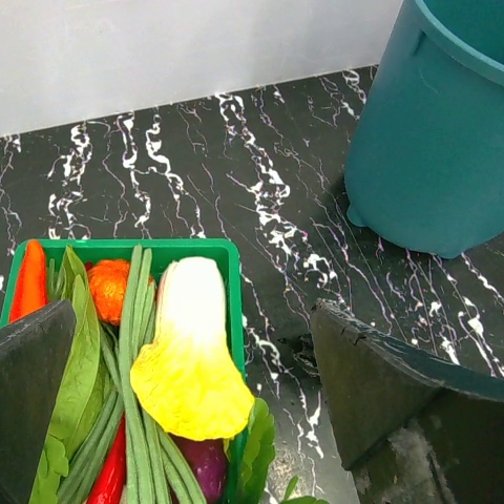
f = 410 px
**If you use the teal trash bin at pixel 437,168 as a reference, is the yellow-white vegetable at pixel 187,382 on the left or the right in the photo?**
left

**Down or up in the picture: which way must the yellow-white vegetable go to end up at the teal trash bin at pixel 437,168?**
up

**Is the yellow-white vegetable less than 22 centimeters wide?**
Yes

